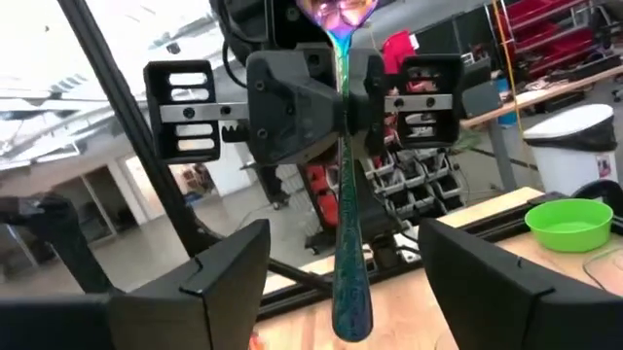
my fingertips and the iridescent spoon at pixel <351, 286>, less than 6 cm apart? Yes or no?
Yes.

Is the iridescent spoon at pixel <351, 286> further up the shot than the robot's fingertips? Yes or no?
No.

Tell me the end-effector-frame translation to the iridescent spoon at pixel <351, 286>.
Right 0.5 cm, then down 2.8 cm, then forward 0.5 cm.

